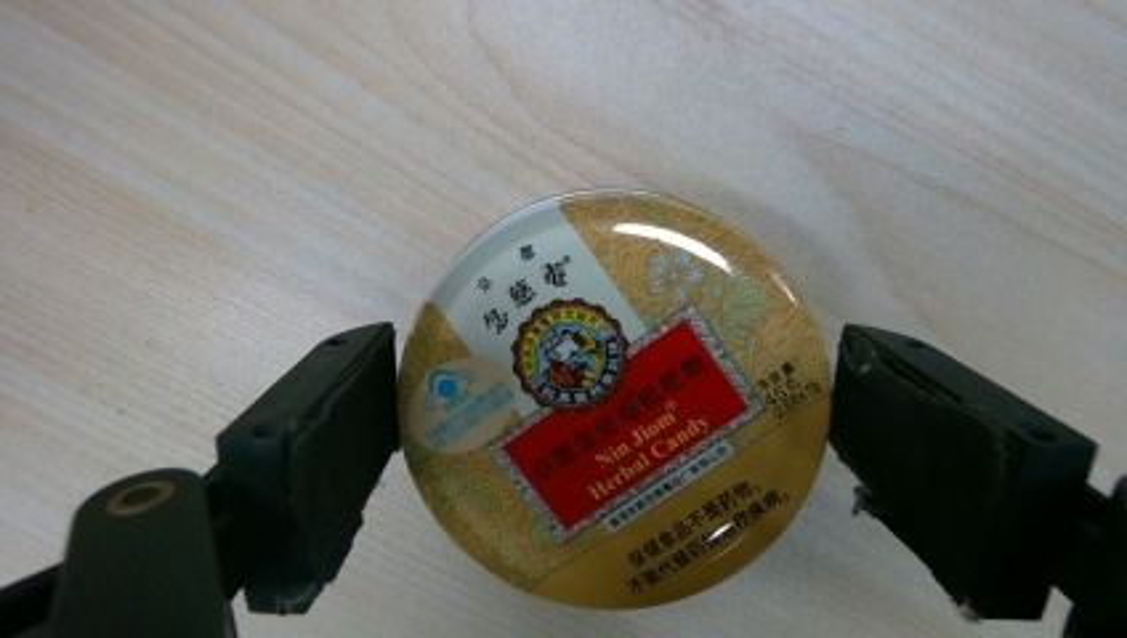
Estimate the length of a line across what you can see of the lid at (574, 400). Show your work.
Real size: about 6.0 cm
Opposite edges: (400, 400), (827, 400)
Apparent size = 827 - 400 = 427 px
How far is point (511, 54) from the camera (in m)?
0.107
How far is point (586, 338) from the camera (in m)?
0.090
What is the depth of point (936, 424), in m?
0.067
